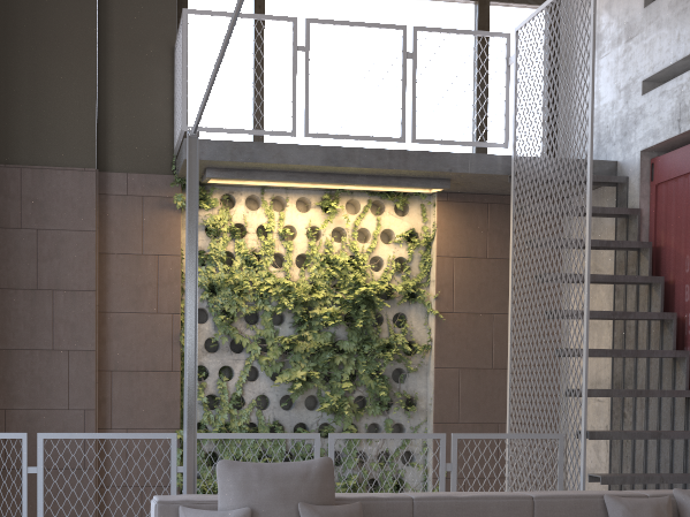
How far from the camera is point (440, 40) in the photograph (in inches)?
386

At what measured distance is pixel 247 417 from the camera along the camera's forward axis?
8903 mm

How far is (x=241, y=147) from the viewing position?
818 cm

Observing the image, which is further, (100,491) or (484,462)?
(484,462)

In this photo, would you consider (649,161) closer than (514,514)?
No

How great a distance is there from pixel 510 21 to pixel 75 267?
464cm

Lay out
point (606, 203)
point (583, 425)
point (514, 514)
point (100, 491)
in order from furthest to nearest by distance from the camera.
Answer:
point (606, 203)
point (100, 491)
point (583, 425)
point (514, 514)

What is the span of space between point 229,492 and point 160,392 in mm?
4300

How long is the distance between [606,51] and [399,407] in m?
3.56

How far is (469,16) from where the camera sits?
9888 mm

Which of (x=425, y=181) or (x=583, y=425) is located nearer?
(x=583, y=425)

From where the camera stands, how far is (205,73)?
922cm

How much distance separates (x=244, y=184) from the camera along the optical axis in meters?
9.06

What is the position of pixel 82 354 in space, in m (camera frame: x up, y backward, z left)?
(-0.79, -8.40, 2.21)

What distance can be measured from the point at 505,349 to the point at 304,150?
106 inches

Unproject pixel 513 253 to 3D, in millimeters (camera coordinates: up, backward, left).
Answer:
(23, -8453, -1364)

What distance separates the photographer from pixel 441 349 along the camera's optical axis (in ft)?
30.3

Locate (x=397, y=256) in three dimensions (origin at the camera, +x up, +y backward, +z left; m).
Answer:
(0.01, -9.43, -0.48)

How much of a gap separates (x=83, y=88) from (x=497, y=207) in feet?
12.4

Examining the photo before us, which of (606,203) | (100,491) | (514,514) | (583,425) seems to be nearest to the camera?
(514,514)

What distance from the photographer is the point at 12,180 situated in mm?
8443

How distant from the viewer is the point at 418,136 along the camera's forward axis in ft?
31.6

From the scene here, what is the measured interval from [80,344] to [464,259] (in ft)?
11.6
